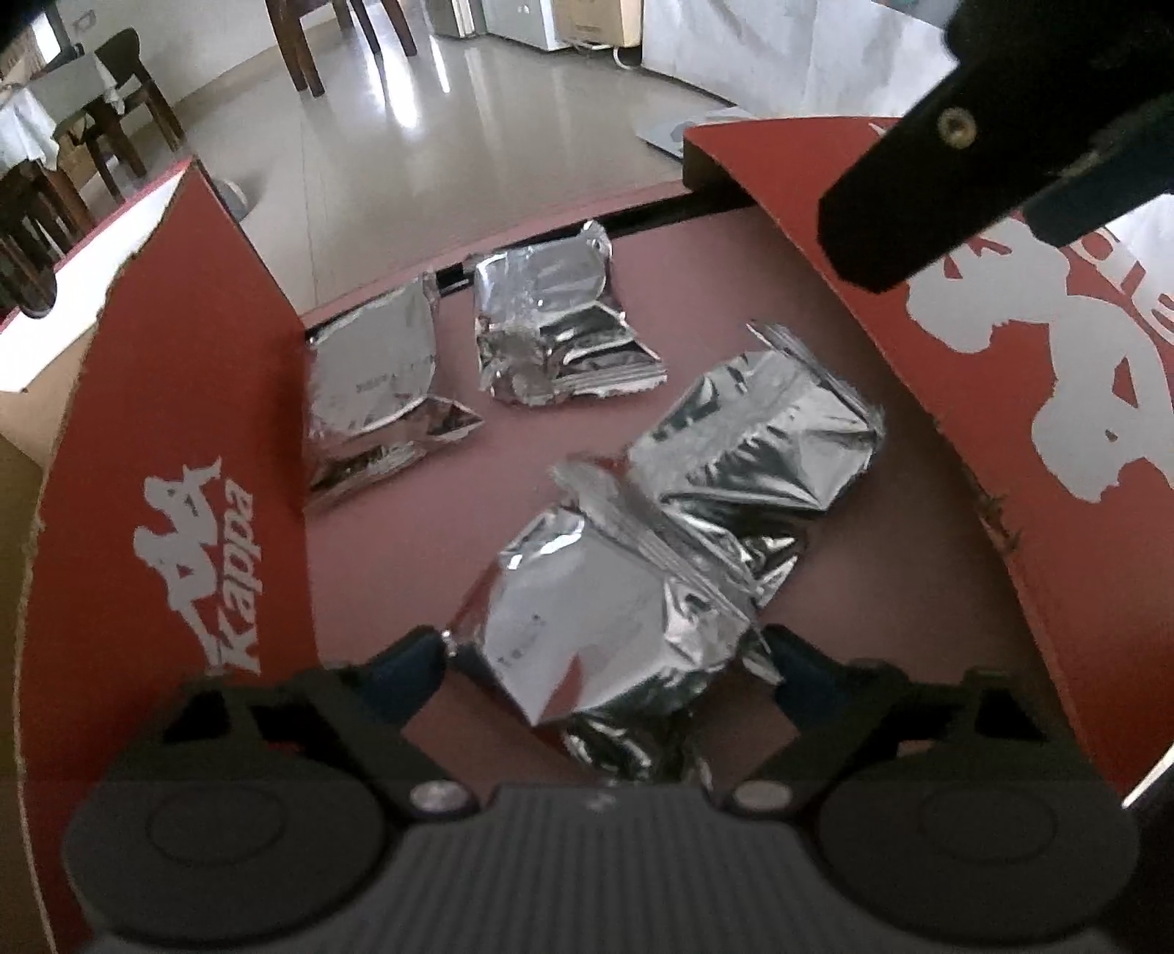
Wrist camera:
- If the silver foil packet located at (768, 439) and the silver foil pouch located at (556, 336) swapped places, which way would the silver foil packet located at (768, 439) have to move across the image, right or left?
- Left
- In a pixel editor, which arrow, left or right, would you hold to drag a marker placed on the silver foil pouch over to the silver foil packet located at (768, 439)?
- Right
